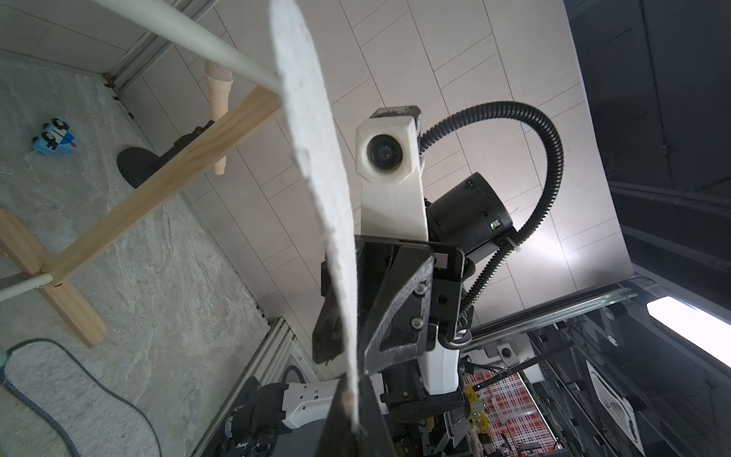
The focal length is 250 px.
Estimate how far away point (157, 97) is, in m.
0.650
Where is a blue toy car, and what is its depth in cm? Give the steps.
Location: (56, 136)
Opposite edges: (52, 119), (54, 151)
Size in the image = sqrt((54 - 52)^2 + (151 - 119)^2) = 32 px
Real size: about 5.7 cm
Distance = focal length * real size / size in the image = 250 * 5.7 / 32 = 44.5 cm
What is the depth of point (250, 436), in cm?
50.1
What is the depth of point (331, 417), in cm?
7.1
